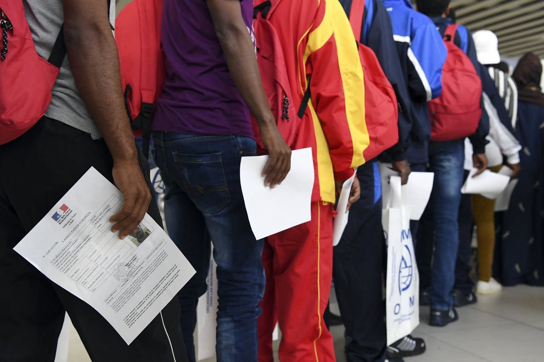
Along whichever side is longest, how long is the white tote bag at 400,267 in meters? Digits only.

0.59

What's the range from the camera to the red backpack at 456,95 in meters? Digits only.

3.21

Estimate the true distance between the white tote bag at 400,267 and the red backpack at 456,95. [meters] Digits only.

0.81

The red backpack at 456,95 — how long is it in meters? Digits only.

0.47

